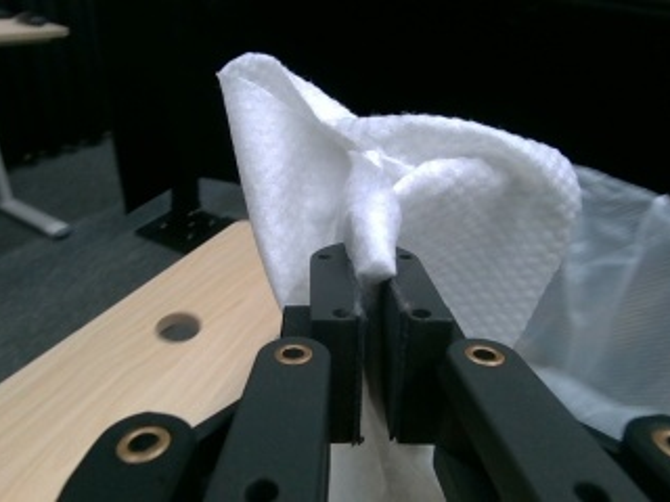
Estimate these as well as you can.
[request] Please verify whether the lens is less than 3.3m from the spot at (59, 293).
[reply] yep
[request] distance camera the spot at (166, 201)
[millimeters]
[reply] Close to 1973mm.
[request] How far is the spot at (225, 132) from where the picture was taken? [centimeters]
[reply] Somewhere near 169.4cm.
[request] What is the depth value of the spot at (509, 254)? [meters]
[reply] Estimated at 0.128m.
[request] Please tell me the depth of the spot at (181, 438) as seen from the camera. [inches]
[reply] Somewhere near 2.3in.
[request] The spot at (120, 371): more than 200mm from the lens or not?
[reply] yep
